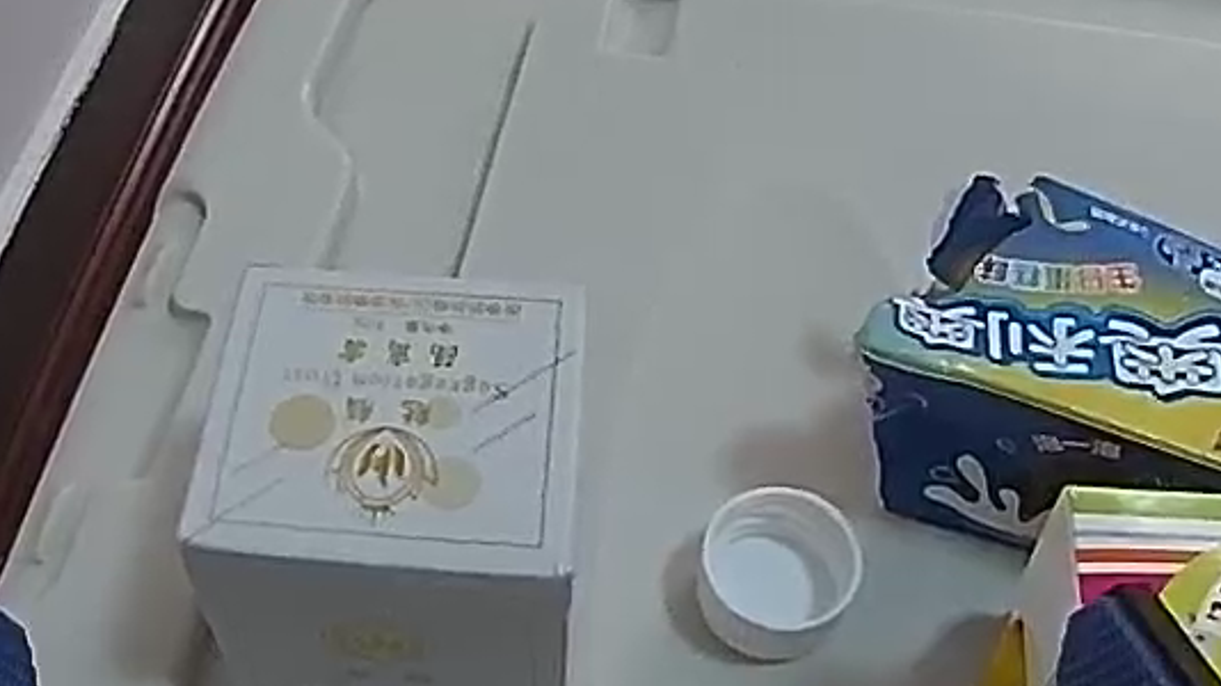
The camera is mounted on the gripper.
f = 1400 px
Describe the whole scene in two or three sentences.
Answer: A white box with gold markings and upside-down lettering stands on a pale, molded surface, with an upturned white cap to its right. Farther right are a torn blue and yellow package with Chinese lettering and part of an open, colorful box. Dark blue shapes show at the lower corners, and a dark reddish-brown edge runs along the left.
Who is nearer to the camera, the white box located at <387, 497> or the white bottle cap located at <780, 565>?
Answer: I'd say the white box.
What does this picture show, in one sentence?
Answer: It shows a white box, a white cap and some colorful packaging on a pale surface with molded grooves.
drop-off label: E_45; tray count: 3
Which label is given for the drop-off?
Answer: The drop-off label is E_45.
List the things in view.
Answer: White box, white cap, torn blue and yellow package, open colorful box, pale molded surface
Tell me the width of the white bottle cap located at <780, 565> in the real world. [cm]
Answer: Close to 3.3 centimetres.
